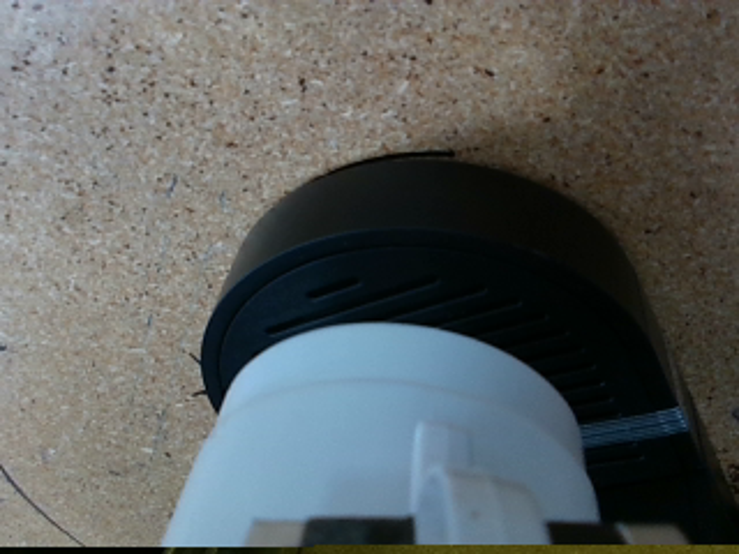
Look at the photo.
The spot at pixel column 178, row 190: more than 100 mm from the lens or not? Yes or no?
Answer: Yes
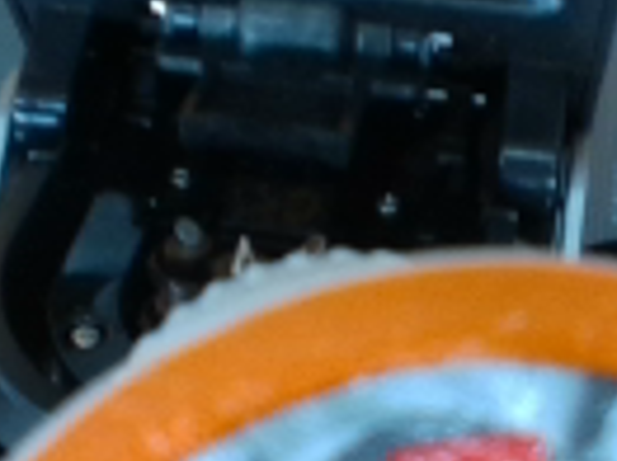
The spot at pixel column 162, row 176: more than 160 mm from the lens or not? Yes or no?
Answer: Yes
